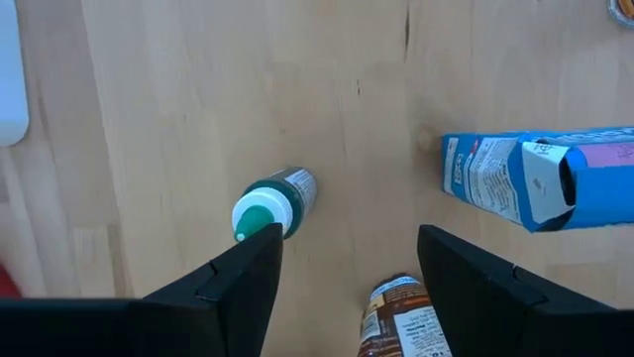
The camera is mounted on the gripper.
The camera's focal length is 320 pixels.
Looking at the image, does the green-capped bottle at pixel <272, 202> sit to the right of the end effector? no
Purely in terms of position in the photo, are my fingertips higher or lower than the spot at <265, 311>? The fingertips are higher in the photo.
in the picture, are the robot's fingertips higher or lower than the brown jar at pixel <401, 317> The robot's fingertips are higher in the picture.
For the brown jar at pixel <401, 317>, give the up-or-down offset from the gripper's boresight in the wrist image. In the tool frame, the up-or-down offset from the tool line to the brown jar at pixel <401, 317> is 0.092 meters down.
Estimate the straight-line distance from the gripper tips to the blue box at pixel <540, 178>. Straight-line range from the fingertips to the blue box at pixel <540, 178>: 0.066 meters.
